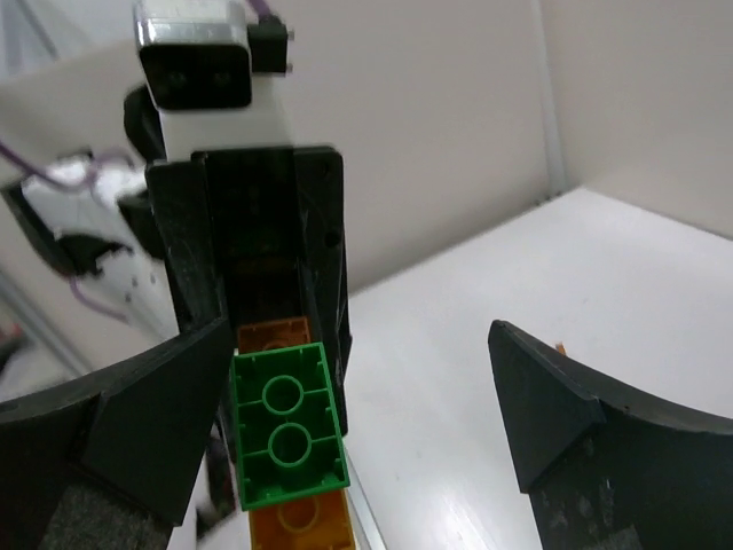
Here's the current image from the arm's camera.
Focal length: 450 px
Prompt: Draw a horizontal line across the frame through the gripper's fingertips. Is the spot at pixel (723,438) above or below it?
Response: below

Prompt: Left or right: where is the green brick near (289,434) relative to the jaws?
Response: left

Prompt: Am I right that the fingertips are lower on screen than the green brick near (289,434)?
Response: no

